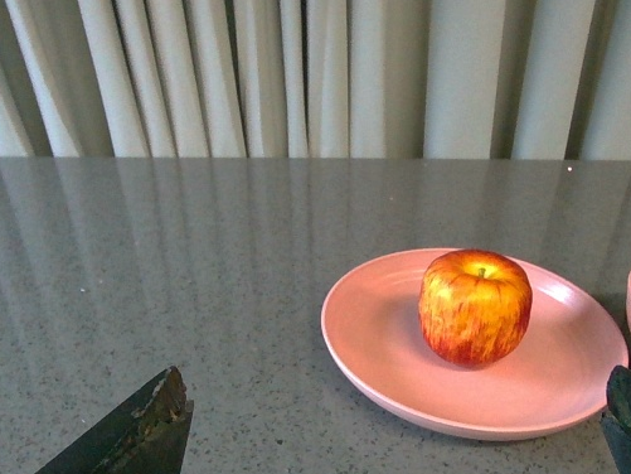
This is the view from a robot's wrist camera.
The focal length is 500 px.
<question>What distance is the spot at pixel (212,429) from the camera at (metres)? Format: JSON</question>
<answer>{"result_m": 0.282}</answer>
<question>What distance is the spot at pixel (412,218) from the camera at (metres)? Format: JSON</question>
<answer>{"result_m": 0.544}</answer>
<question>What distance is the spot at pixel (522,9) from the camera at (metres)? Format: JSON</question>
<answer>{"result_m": 0.650}</answer>
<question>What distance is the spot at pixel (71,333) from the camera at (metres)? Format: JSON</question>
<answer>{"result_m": 0.368}</answer>
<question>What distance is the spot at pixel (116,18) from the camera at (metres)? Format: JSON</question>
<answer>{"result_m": 0.665}</answer>
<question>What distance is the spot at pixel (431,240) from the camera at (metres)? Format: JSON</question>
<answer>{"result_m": 0.495}</answer>
